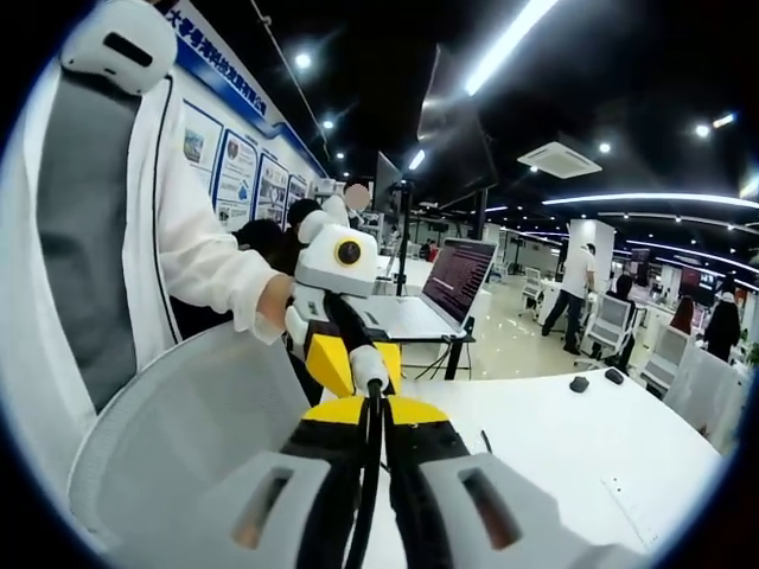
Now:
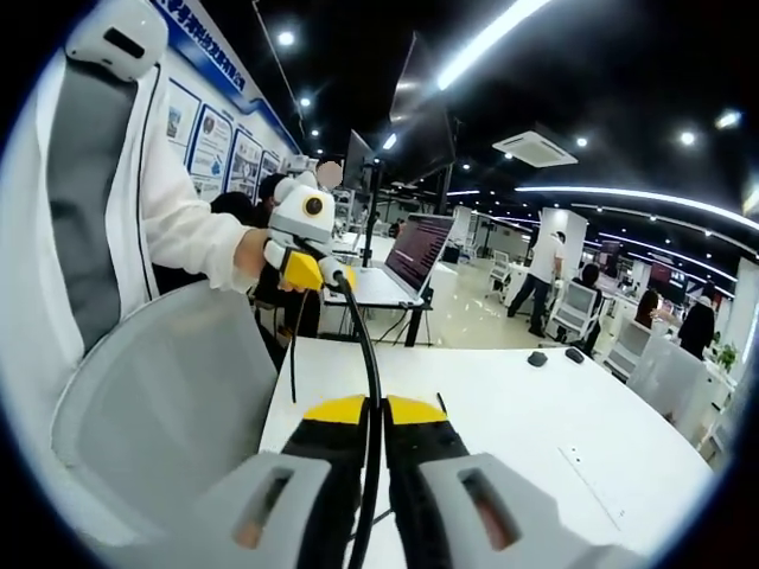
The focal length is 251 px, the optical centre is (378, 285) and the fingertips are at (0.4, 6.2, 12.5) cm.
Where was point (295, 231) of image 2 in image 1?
[327, 285]
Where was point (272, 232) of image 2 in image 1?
[296, 290]
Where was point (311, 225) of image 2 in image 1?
[346, 277]
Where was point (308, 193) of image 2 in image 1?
[341, 235]
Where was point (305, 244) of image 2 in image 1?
[340, 303]
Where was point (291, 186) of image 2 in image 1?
[320, 224]
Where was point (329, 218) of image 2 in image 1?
[367, 266]
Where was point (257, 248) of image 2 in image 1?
[282, 303]
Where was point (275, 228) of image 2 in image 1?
[301, 283]
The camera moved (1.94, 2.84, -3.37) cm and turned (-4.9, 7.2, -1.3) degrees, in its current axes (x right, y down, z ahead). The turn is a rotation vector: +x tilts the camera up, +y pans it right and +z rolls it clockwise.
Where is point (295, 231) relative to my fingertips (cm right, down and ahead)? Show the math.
Same point in image 1: (327, 285)
Lens distortion: too large to triangulate
Depth: about 28.4 cm
Right of the camera: about -9.9 cm
Down from the camera: about -6.5 cm
Offset = (right, down, depth) - fingertips = (-9.9, -6.5, 28.4) - (0.4, 6.2, 12.5) = (-10.3, -12.7, 15.9) cm
Between the fingers? no
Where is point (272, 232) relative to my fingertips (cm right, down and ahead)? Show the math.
Same point in image 1: (296, 290)
Lens distortion: too large to triangulate
Depth: about 26.3 cm
Right of the camera: about -12.1 cm
Down from the camera: about -6.0 cm
Offset = (right, down, depth) - fingertips = (-12.1, -6.0, 26.3) - (0.4, 6.2, 12.5) = (-12.5, -12.2, 13.8) cm
Between the fingers? no
